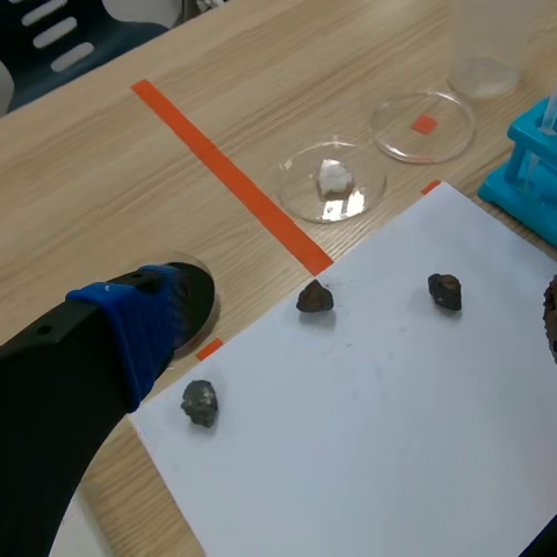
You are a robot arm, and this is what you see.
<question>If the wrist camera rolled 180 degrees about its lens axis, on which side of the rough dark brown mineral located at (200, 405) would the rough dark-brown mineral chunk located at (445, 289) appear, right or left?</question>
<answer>left</answer>
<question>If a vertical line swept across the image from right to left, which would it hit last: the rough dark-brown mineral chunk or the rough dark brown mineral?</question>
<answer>the rough dark brown mineral</answer>
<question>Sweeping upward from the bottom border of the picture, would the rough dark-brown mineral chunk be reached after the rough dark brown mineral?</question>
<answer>yes</answer>
